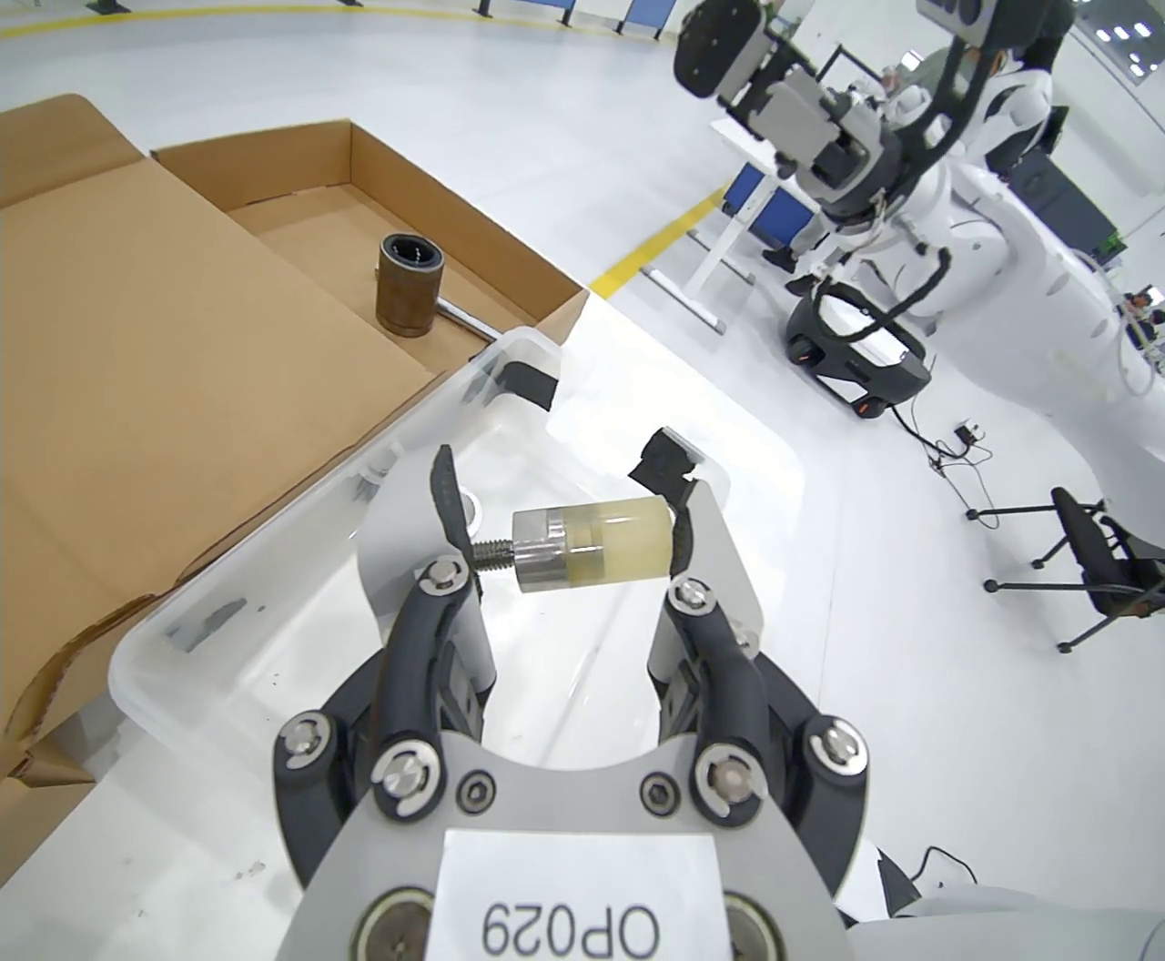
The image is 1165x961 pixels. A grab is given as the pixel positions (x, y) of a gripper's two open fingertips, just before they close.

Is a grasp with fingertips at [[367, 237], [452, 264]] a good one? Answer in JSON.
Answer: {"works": false, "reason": "misses"}

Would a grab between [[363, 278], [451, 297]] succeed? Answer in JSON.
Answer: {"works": true}

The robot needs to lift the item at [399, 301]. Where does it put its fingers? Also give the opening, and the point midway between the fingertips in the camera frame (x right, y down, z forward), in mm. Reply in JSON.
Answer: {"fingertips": [[364, 270], [451, 294]], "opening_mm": 72, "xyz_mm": [-135, -179, 373]}

